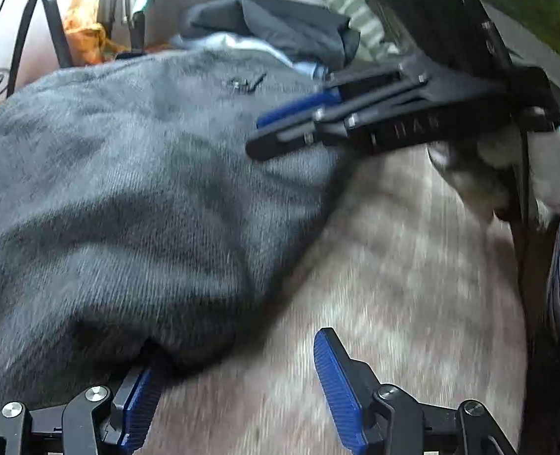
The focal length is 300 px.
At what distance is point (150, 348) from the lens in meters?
0.10

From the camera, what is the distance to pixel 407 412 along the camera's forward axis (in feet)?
0.21

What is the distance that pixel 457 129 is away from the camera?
10.8 centimetres

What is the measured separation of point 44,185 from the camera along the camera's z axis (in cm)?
13.5

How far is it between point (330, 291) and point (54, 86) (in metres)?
0.26

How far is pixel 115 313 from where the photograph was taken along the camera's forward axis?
0.08 meters

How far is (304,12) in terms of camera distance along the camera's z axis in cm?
48.4

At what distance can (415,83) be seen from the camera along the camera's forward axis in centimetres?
12.7

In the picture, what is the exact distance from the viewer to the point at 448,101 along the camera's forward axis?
102 millimetres

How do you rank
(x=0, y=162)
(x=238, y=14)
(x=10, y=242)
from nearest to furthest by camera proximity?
(x=10, y=242) < (x=0, y=162) < (x=238, y=14)

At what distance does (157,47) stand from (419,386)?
56.8cm

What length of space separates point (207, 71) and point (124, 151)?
0.17 m

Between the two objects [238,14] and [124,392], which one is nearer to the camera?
[124,392]

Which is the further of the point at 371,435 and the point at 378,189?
the point at 378,189

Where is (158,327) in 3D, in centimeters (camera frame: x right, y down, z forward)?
(-3.9, 3.2, 8.9)

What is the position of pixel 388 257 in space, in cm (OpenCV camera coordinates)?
(6.7, 1.7, 17.8)

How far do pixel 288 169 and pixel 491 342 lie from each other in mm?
166

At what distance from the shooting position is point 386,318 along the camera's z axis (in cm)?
14.6

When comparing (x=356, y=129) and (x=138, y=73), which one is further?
(x=138, y=73)

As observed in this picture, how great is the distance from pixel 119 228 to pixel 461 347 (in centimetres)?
18.2

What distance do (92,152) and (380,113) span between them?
153 mm

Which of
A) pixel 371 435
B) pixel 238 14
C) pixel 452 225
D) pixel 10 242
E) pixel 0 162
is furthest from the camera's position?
pixel 238 14

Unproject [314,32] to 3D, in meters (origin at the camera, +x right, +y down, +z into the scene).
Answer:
(0.062, -0.305, 0.406)
